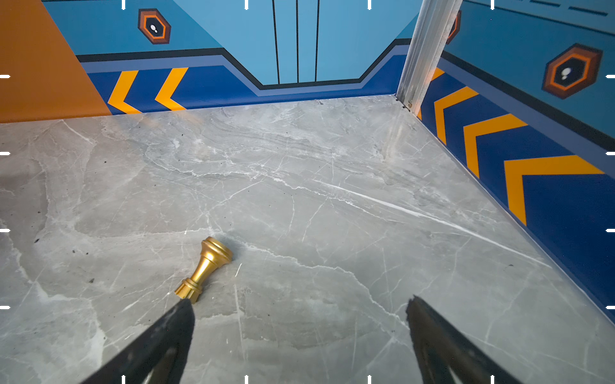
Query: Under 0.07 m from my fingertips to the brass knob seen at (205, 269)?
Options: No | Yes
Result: No
